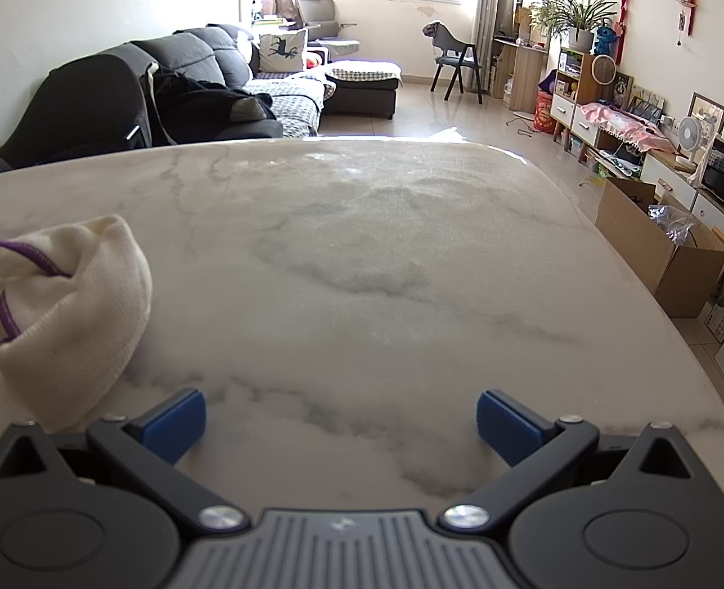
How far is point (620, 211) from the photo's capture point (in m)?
1.49

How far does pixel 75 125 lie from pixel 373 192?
3.301 ft

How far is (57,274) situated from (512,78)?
437.7 centimetres

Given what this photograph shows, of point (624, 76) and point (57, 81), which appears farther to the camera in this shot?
point (624, 76)

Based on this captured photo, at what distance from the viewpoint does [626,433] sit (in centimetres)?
14.8

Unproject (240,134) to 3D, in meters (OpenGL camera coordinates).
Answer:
(-0.329, 0.436, -1.054)

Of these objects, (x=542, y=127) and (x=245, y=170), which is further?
(x=542, y=127)

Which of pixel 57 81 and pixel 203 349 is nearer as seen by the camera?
pixel 203 349

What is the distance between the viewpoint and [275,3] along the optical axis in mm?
3598

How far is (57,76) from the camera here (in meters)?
0.82

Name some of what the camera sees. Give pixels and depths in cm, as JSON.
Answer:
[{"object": "chair", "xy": [456, 57], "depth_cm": 362.0}]

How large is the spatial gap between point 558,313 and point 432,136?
2871mm

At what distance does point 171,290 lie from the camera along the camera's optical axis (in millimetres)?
212

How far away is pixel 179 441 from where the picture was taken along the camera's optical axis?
10.6 cm

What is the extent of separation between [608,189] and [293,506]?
1.89 metres

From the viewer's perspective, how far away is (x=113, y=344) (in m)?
0.14

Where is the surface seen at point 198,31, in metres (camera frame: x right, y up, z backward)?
(-0.991, 1.622, -2.070)

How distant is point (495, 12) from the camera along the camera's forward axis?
12.137 feet
